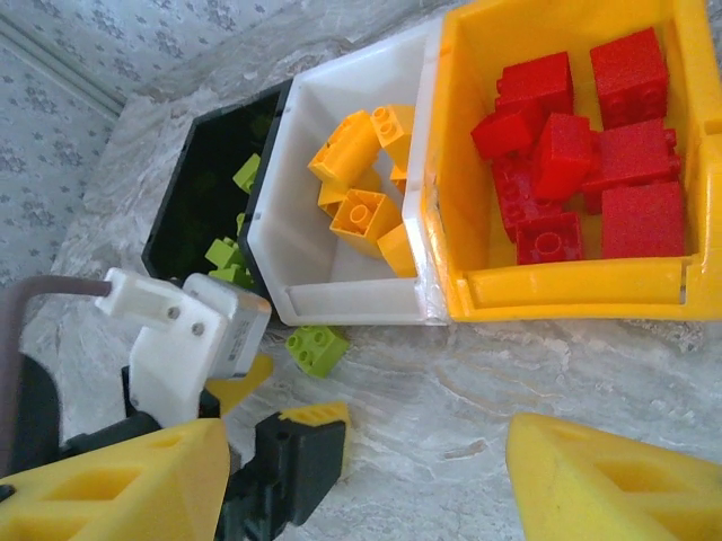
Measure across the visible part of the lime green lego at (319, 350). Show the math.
Physical size ≈ 3.5 cm
Edges: (296, 332), (336, 363)
Size in the image = √((336 - 296)² + (363 - 332)²) = 51 px
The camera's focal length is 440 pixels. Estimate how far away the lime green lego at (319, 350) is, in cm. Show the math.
Distance = focal length × physical size / size in the image = 440 × 3.5 / 51 = 30.2 cm
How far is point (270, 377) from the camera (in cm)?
33.0
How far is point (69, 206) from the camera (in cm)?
71.8
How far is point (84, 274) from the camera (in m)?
0.573
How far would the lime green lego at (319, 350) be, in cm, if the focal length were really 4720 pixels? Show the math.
Distance = focal length × physical size / size in the image = 4720 × 3.5 / 51 = 323.9 cm
